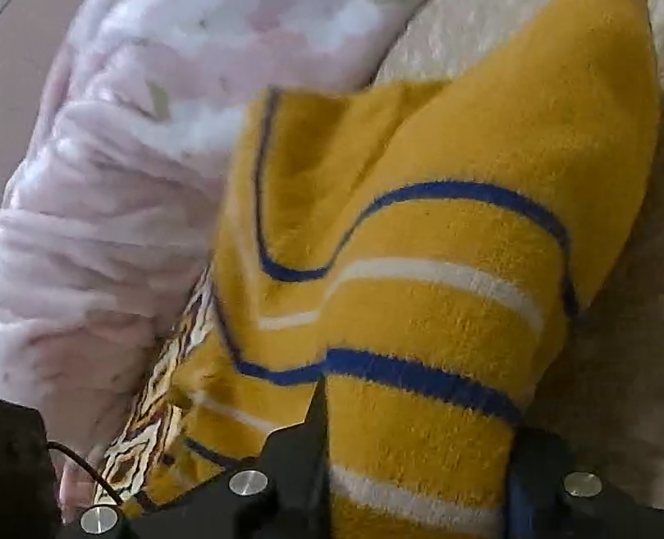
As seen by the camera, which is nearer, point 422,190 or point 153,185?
point 422,190

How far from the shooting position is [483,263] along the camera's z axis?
93 millimetres

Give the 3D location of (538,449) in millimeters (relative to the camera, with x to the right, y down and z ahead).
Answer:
(37, 34, 84)

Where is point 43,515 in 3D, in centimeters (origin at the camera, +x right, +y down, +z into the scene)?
(-13.8, 11.3, 18.6)

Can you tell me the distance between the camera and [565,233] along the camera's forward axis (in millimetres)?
99

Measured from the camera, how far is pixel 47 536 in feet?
0.586

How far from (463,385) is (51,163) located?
0.563 metres

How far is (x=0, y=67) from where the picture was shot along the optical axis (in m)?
1.071

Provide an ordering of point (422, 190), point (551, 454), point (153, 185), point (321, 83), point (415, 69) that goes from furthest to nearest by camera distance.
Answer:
point (153, 185), point (321, 83), point (415, 69), point (422, 190), point (551, 454)

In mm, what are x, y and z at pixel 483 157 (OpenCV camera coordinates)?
(32, -24, 104)

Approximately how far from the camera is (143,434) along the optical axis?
1.655ft

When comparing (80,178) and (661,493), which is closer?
(661,493)

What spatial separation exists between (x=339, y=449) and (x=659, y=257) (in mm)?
127

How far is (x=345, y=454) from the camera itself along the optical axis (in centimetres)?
8.7

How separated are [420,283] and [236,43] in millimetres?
442

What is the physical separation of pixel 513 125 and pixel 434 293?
0.150 ft

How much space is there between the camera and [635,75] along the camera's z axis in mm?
118

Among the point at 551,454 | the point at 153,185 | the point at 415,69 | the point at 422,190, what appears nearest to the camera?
the point at 551,454

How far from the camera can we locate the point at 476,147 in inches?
4.18

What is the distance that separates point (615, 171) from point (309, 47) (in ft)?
1.364

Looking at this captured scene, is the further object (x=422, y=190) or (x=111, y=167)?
(x=111, y=167)

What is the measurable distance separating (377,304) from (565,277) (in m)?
0.042

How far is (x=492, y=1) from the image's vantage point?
363 mm
